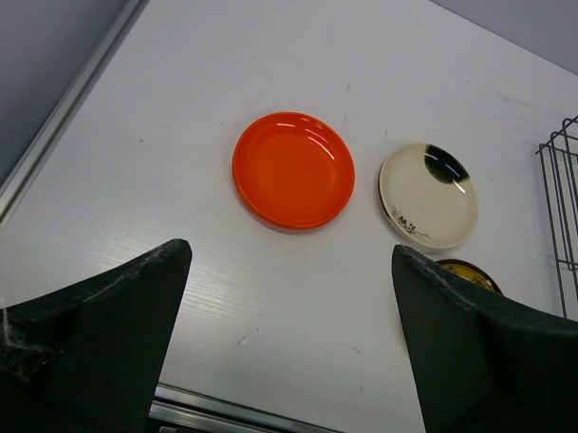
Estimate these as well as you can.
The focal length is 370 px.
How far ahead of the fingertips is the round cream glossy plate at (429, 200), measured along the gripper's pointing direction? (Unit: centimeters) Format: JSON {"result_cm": 25.1}
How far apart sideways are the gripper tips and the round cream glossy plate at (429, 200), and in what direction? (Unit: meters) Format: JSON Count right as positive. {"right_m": 0.176}
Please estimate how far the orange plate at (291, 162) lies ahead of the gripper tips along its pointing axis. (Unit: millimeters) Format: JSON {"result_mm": 259}
